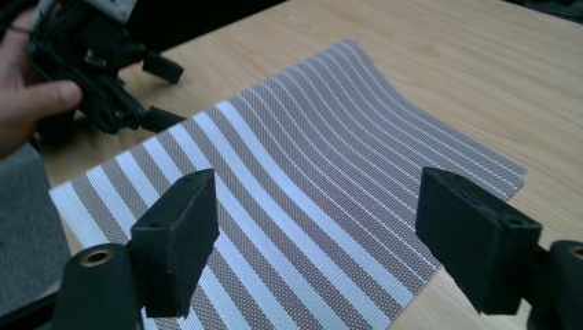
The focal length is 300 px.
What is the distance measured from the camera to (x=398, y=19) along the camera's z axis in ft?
1.355

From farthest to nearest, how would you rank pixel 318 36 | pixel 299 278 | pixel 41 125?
pixel 318 36, pixel 41 125, pixel 299 278

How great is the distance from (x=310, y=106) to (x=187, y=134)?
0.373 feet

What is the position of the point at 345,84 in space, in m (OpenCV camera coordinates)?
(0.054, -0.080, 0.297)

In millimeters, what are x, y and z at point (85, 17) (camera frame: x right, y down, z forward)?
(-159, -114, 229)

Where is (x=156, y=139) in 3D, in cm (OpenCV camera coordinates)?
(-11.1, -2.1, 24.5)

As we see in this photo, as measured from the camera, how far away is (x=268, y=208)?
0.237 meters

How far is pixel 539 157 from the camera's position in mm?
254

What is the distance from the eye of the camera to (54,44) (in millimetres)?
235

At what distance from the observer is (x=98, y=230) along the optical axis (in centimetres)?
21.6

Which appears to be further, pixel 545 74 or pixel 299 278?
pixel 545 74

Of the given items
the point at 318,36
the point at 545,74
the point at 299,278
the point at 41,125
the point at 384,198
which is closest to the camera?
the point at 299,278

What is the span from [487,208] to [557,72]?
0.363 meters

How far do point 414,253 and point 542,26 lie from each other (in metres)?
0.372

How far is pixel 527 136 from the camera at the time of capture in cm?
26.9

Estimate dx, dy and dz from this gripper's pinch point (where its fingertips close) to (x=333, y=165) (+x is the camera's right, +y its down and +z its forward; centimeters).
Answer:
(2.8, -0.6, 14.7)

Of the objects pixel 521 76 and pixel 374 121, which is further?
pixel 521 76

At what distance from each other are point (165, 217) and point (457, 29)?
0.445 m

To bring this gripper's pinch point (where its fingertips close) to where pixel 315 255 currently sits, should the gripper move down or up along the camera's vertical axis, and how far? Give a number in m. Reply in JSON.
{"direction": "down", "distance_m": 0.058}

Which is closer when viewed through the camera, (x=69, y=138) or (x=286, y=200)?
(x=286, y=200)

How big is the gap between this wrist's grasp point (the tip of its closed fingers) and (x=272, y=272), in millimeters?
118

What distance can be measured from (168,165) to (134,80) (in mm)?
196

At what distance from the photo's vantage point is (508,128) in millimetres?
277

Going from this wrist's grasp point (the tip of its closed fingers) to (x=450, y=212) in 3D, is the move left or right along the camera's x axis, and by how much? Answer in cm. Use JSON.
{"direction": "right", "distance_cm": 3.6}

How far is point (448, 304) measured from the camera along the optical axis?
0.190 m

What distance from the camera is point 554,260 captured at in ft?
0.202

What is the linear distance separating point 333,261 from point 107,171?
7.26 inches
